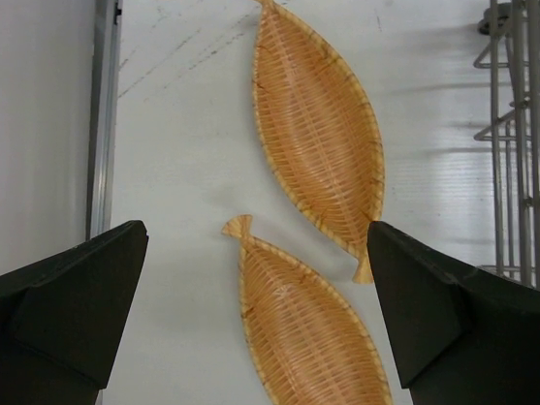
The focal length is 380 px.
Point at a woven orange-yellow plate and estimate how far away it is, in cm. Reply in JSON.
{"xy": [315, 357], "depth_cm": 35.7}
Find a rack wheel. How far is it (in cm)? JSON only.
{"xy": [481, 27], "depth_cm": 34.3}
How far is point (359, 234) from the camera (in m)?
0.330
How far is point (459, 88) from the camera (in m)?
0.360
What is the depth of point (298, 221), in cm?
37.9
